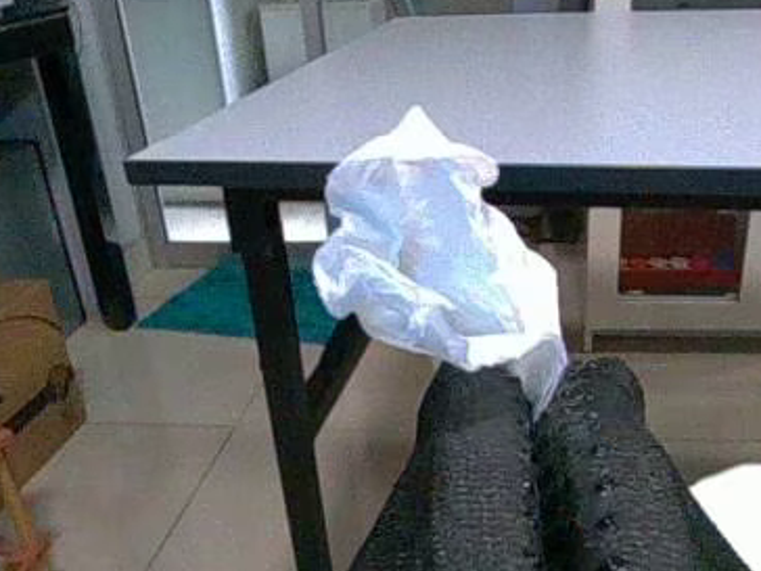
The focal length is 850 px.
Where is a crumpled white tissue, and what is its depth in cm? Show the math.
Pixel: (425, 252)
Edges: (327, 189), (557, 304)
Apparent span = sqrt((557 - 327)^2 + (304 - 189)^2) = 257 px
Physical span: about 3.1 cm
Depth = focal length * physical span / apparent span = 850 * 3.1 / 257 = 10.3 cm
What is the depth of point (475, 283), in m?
0.092
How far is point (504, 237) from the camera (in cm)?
9.6
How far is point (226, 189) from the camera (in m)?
0.590
